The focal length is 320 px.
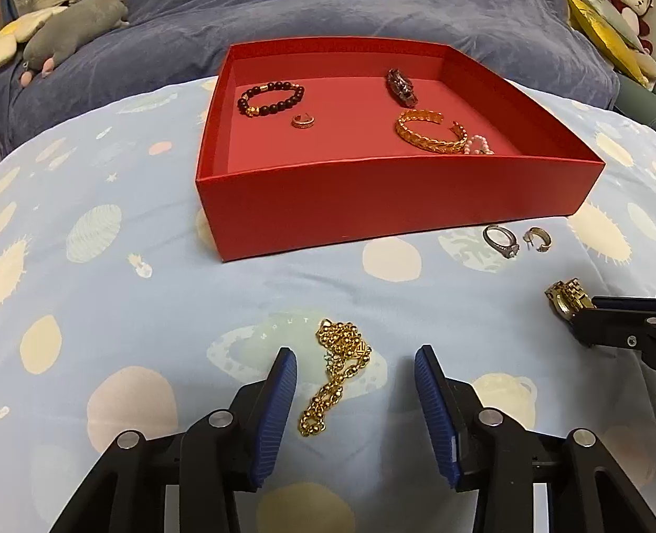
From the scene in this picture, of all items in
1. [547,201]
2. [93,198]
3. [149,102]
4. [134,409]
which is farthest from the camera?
[149,102]

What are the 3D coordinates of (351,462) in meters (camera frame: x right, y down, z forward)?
(0.007, 0.071, 0.102)

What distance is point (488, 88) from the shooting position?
0.822 ft

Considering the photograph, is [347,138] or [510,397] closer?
[510,397]

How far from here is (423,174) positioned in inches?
5.44

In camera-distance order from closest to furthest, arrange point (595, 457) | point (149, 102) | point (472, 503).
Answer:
point (595, 457) → point (472, 503) → point (149, 102)

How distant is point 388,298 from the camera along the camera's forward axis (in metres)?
0.146

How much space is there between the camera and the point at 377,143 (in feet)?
0.741

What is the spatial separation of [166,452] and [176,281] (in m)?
0.096

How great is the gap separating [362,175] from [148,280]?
0.117 meters

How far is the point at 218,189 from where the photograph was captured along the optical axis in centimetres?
12.1

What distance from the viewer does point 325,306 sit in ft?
0.469

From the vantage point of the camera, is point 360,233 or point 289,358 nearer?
point 289,358

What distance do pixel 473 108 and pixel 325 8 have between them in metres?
0.629

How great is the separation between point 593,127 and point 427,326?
432mm

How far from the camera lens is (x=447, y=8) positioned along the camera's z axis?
0.765 meters

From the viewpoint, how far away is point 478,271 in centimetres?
15.6

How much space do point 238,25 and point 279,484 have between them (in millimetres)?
849

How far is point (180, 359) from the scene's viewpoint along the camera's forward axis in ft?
0.411

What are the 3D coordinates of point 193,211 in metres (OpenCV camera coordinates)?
(-0.080, -0.033, 0.180)

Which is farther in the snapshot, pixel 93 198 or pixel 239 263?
pixel 93 198

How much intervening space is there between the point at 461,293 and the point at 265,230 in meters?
0.097

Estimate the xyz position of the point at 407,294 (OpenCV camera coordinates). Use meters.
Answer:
(0.037, 0.013, 0.147)
